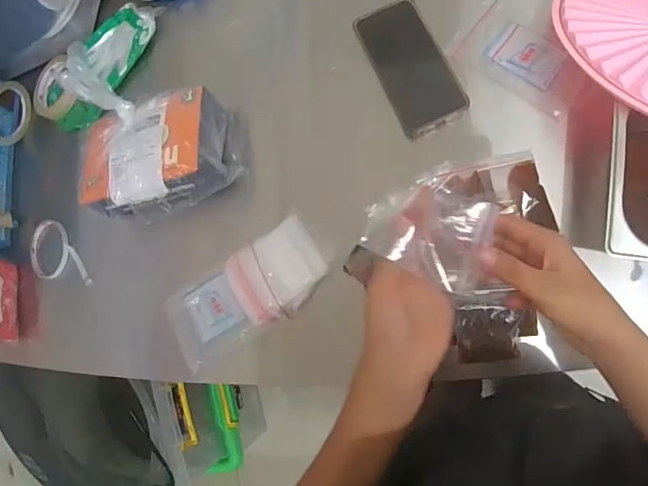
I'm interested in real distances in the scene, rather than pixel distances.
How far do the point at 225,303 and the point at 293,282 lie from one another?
0.096 metres

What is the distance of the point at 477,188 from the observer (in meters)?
0.497

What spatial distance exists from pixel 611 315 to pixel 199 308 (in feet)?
1.465

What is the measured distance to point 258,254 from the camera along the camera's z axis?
55.8 cm

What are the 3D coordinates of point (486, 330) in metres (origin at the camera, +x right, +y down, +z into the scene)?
(0.160, 0.089, 0.486)

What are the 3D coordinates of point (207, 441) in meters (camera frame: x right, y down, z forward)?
(-0.301, 0.465, 1.135)

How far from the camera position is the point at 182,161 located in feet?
1.774

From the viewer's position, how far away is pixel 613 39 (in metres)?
0.409

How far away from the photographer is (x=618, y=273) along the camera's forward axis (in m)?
0.597

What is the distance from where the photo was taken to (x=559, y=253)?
0.329 meters

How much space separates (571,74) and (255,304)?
0.436 meters

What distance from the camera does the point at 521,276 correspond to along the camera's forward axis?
1.048ft

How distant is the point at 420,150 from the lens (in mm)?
991

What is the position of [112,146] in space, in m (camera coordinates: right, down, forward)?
(-0.260, -0.108, 0.563)

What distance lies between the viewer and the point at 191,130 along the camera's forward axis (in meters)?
0.548

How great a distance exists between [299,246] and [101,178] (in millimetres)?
258
